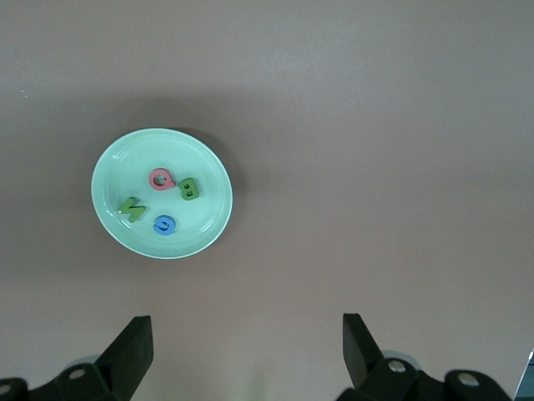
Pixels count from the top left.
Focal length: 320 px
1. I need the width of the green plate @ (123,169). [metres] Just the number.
0.198
